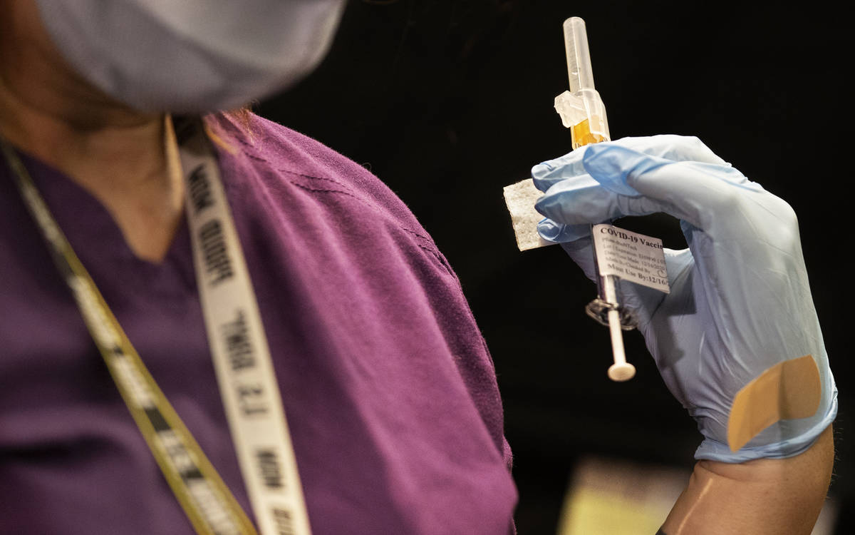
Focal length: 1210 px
Q1. Does the syringe at (586, 133) have a width larger than 0.032 meters?
A. Yes
B. No
A1. B.

Q2. will need to grip the orange-brown bandage at (774, 399), how wide is it
A. 0.02 meters
B. 0.04 meters
A2. A.

Q3. What's the depth to the orange-brown bandage at (774, 399)?
A. 0.21 meters
B. 0.31 meters
C. 0.47 meters
A3. C.

Q4. What is the longest dimension of the vaccine label at (630, 257)?
A. 0.32 meters
B. 0.15 meters
C. 0.03 meters
D. 0.07 meters
A4. C.

